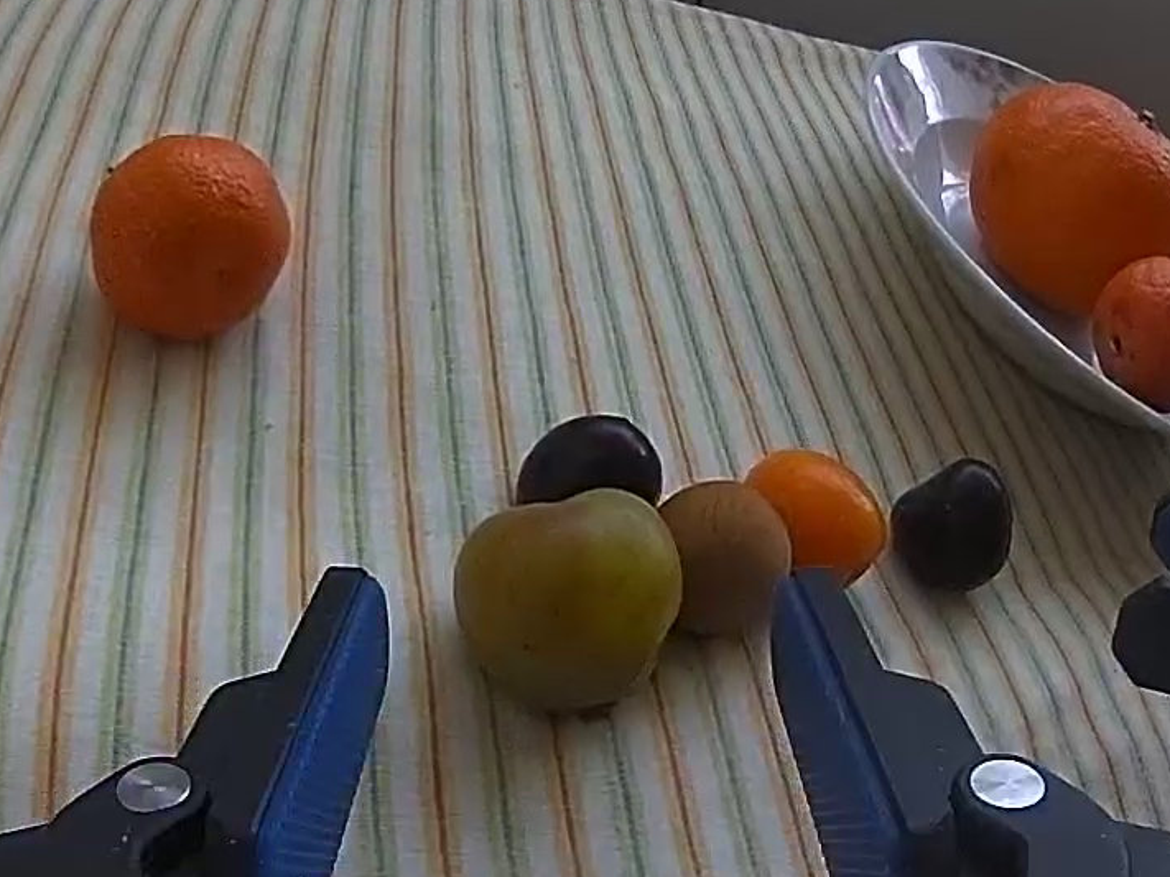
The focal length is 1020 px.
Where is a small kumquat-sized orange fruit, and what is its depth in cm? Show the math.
Location: (818, 510)
Opposite edges: (786, 449), (862, 574)
Size in pixels = √((862 - 786)² + (574 - 449)²) = 146 px
Physical size ≈ 2.7 cm
Depth = focal length × physical size / size in pixels = 1020 × 2.7 / 146 = 18.9 cm
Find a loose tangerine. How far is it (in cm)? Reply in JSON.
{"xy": [190, 234], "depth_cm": 16.4}
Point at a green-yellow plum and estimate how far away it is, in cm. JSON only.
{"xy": [570, 598], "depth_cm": 13.7}
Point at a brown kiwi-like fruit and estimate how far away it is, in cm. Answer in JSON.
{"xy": [726, 553], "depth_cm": 15.9}
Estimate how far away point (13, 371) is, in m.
0.158
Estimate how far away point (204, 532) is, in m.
0.153
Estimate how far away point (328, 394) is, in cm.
18.2
